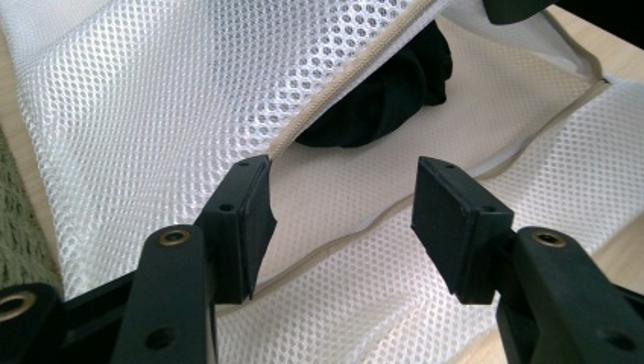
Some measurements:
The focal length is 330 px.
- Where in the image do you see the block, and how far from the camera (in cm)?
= not visible
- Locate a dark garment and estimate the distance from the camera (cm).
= (380, 99), 21.2 centimeters
